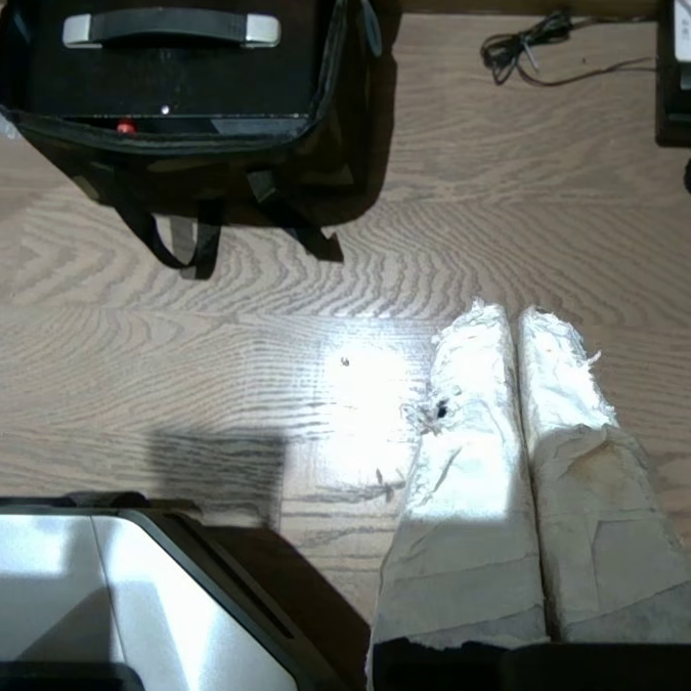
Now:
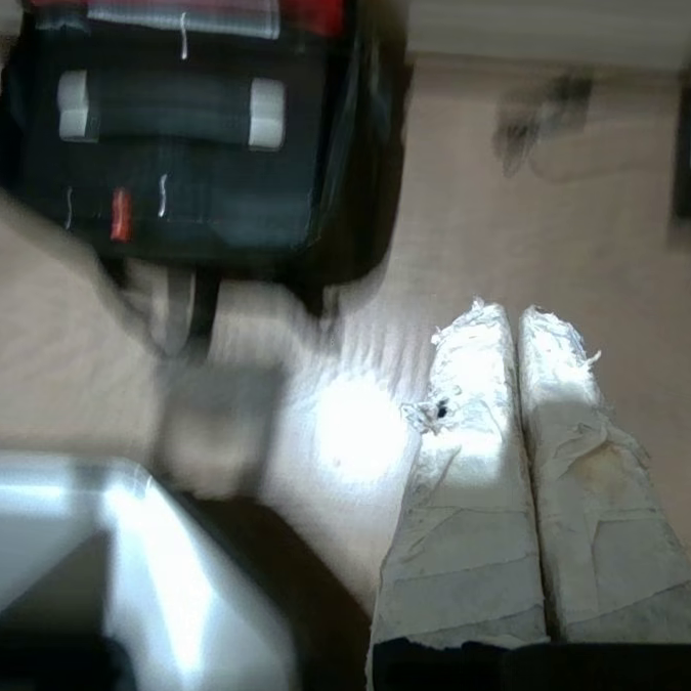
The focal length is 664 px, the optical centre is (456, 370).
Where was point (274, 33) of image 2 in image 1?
out of view
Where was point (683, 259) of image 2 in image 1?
[672, 155]
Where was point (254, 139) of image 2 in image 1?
[251, 36]
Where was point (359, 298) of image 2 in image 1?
[360, 206]
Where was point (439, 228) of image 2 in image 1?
[434, 136]
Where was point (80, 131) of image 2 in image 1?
[83, 36]
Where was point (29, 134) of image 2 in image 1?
[35, 48]
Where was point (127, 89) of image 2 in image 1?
out of view
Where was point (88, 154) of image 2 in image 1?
[92, 60]
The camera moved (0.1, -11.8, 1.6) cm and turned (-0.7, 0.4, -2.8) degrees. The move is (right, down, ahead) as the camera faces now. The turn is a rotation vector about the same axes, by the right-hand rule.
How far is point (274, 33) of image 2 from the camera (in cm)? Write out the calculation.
Match in image 1: out of view, so can't triangulate
Estimated depth ≈ 59.0 cm
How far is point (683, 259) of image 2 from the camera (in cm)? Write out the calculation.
Match in image 1: (672, 155)
Lens distortion: small
Without the rotation = (672, 155) rotated by (0.7, -0.4, 2.8) degrees = (678, 157)
Disparity in y = 157 - 259 = -102 px
Pixels from centre = 157 - 370 = -213 px
Depth = (focal length · move down - pixels from centre · move ahead) / disparity = (664 · (-11.8) - (-213) · 1.6) / (-102) = (-7835.2 - (-340.8)) / (-102) = -7494.4 / (-102) = 73.5 cm
